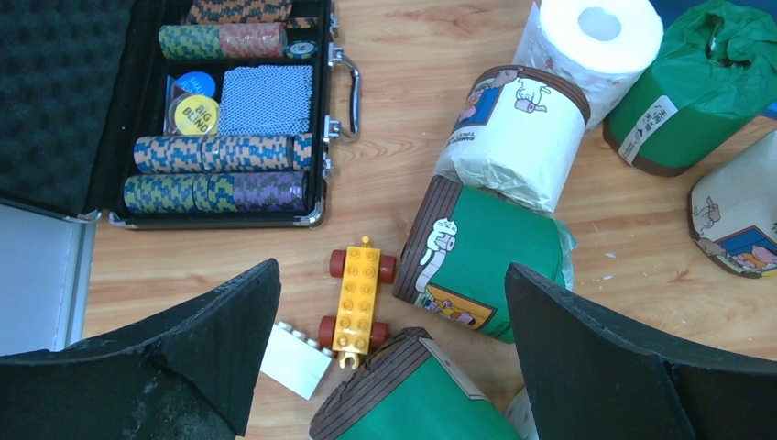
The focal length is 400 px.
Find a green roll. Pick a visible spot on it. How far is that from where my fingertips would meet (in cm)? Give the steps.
Where the fingertips would meet: pixel (391, 270), depth ≈ 14.9 cm
Green roll: pixel (705, 89), depth ≈ 32.0 cm
Ahead = object depth − fingertip depth = 32.0 − 14.9 = 17.1 cm
Right of the fingertips ≈ 25.5 cm
Down from the fingertips ≈ -12.7 cm
Straight-line distance = √(ahead² + right² + down²) = √(17.1² + 25.5² + (-12.7)²) = 33.2 cm
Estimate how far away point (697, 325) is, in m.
0.38
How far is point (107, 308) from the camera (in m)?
0.39
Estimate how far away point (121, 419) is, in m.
0.06
